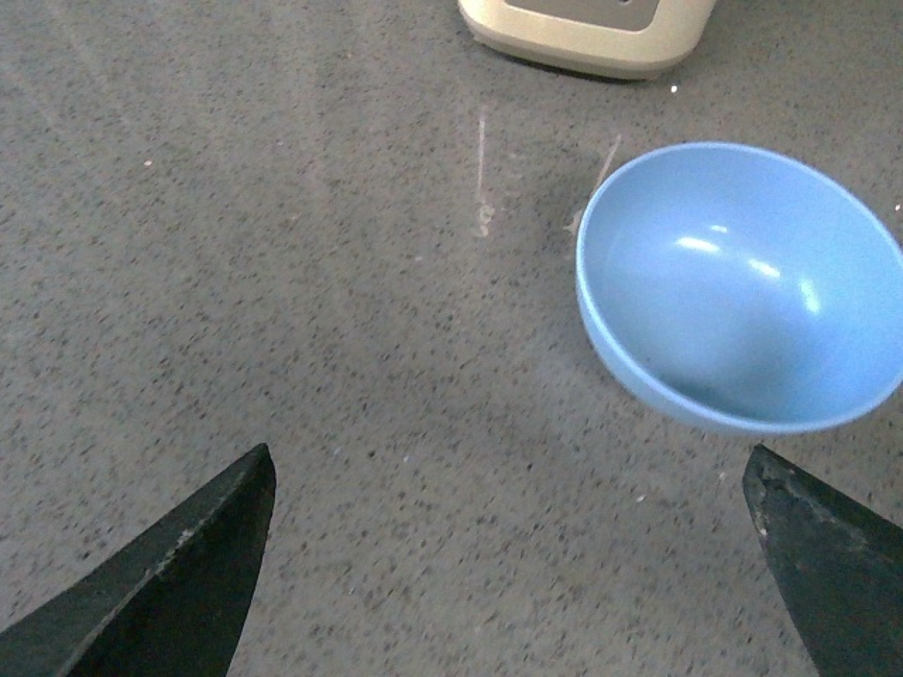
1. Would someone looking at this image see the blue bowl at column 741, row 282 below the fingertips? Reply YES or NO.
NO
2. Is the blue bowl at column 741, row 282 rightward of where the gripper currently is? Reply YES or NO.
YES
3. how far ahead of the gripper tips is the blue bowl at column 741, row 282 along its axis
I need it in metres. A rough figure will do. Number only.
0.18
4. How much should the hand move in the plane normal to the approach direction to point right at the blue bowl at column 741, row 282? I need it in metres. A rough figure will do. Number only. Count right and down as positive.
(0.14, 0.04)
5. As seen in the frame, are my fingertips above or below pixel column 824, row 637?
above
